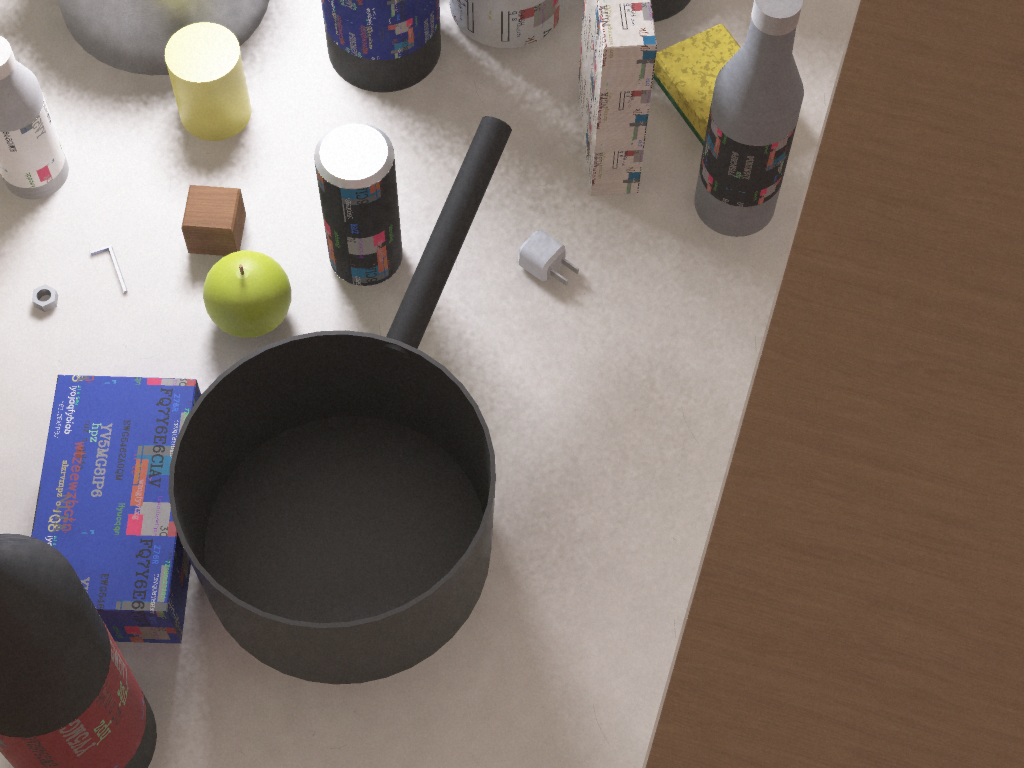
the nut at [43, 292] distance from viewpoint: 4.2 feet
sensor-to-cylinder at [208, 81] distance: 4.2 feet
the point at [144, 217] depth (from camera): 4.3 feet
the can at [359, 203] depth: 3.9 feet
estimated 3D distance, the point at [125, 717] to the point at [457, 582]: 0.7 feet
Distance (the box at [616, 91], the nut at [43, 292]): 1.4 feet
less depth (the box at [616, 91] vs the point at [125, 717]): the point at [125, 717]
the point at [398, 257] camera range: 4.2 feet
